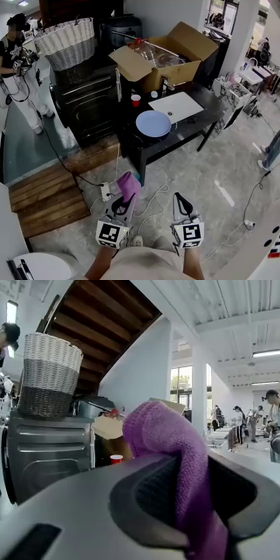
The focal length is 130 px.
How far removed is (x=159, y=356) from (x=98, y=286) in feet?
4.16

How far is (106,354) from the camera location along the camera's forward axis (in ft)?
7.32

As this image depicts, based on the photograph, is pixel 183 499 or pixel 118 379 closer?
pixel 183 499

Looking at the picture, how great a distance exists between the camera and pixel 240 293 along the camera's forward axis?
2.872ft

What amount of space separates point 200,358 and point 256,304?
4.614 feet

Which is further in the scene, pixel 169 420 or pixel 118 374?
pixel 118 374

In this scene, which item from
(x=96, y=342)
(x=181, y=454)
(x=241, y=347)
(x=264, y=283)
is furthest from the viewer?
(x=241, y=347)

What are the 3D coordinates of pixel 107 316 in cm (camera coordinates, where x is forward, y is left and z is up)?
(162.5, 59.7, 141.3)

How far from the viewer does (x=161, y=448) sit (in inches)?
3.97

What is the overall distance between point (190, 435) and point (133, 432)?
5.1cm

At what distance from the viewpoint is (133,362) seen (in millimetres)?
2167

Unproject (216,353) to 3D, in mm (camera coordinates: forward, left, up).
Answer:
(2745, -1922, 1725)

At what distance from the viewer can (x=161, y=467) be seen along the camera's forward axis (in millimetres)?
84

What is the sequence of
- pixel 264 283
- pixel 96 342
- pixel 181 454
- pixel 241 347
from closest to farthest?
pixel 181 454 → pixel 264 283 → pixel 96 342 → pixel 241 347

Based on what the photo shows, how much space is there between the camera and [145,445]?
0.364 feet

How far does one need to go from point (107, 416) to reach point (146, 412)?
1297 millimetres

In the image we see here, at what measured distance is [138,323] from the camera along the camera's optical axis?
1748mm

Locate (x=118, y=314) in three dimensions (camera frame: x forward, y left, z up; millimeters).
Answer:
(1519, 413, 1387)

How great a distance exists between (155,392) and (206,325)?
5.048 ft

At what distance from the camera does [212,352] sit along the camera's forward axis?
2659mm

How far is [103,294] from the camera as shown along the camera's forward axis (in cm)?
127.1

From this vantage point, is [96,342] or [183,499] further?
[96,342]

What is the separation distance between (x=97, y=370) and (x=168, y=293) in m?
1.78
